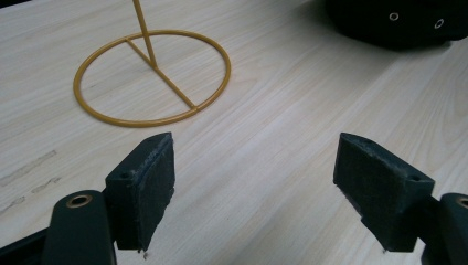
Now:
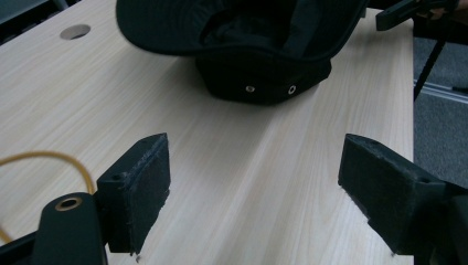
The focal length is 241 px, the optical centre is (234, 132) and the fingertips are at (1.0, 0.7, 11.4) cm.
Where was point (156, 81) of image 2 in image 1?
[282, 13]
